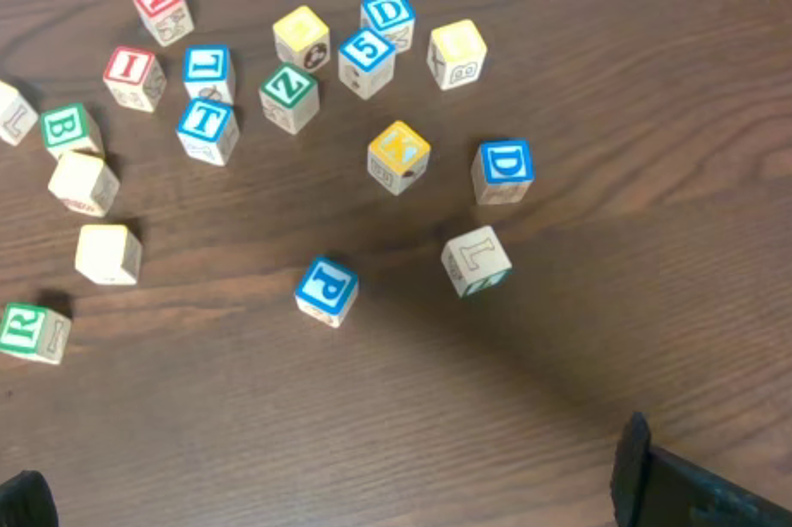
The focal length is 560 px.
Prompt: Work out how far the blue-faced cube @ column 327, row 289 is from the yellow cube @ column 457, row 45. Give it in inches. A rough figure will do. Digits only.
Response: 8

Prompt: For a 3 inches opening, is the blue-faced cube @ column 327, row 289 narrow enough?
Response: yes

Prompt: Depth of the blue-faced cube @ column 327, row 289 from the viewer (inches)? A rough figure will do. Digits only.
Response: 13

